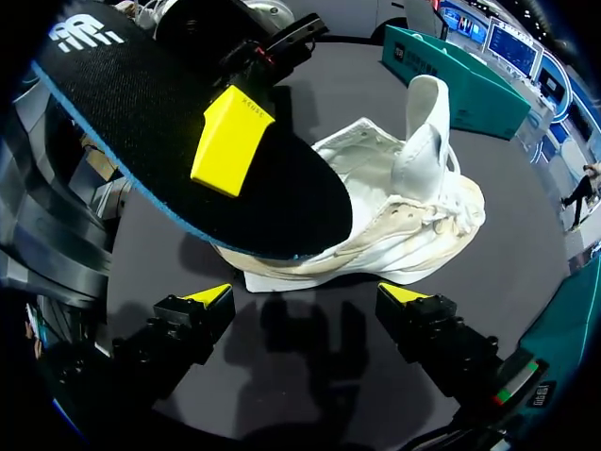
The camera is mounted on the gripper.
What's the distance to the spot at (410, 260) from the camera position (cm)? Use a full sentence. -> Relative to the camera, the spot at (410, 260) sits at a depth of 14.1 centimetres.
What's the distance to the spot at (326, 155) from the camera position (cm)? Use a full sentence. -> Relative to the camera, the spot at (326, 155) sits at a depth of 14.0 centimetres.
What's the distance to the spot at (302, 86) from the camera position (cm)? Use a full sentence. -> Relative to the camera, the spot at (302, 86) sits at a depth of 35.7 centimetres.
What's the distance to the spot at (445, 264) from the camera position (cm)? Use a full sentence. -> Relative to the camera, the spot at (445, 264) sits at a depth of 18.3 centimetres.
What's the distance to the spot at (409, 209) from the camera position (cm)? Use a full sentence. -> Relative to the camera, the spot at (409, 209) sits at a depth of 10.2 centimetres.
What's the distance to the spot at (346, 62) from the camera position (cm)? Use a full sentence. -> Relative to the camera, the spot at (346, 62) sits at a depth of 42.6 centimetres.
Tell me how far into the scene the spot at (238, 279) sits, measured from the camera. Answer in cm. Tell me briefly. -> The depth at the spot at (238, 279) is 19.7 centimetres.
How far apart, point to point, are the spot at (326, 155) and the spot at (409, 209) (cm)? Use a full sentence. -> The spot at (326, 155) and the spot at (409, 209) are 7.2 centimetres apart.
